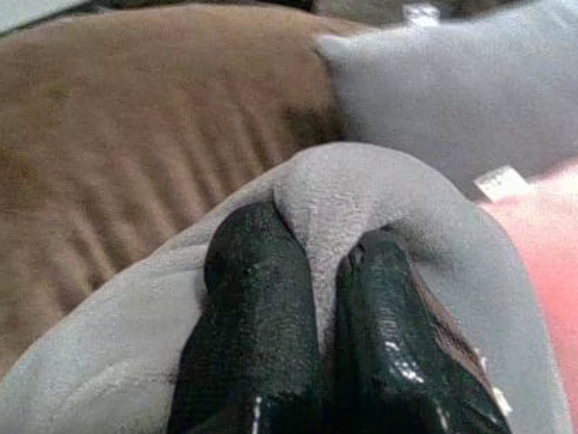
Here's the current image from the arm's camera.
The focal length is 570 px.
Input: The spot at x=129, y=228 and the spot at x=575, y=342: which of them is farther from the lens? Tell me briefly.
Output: That would be the spot at x=129, y=228.
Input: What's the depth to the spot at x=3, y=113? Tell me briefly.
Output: It's roughly 15.8in from the lens.
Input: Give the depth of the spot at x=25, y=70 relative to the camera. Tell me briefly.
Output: Depth: 17.2in.
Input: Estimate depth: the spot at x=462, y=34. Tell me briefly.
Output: Close to 19.4in.
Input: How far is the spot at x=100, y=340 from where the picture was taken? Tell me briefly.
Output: The camera is 3.5in from the spot at x=100, y=340.
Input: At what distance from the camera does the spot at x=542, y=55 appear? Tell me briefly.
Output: 19.9in.
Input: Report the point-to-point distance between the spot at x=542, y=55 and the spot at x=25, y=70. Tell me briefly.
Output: Approximately 17.1in.
